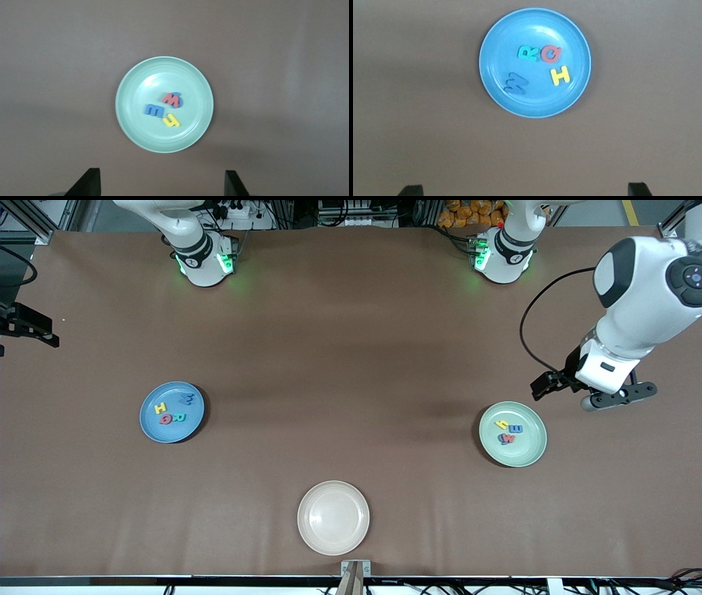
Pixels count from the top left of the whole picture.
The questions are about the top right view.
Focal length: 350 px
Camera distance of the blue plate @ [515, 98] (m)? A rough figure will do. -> 0.64 metres.
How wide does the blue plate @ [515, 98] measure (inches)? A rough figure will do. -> 8 inches.
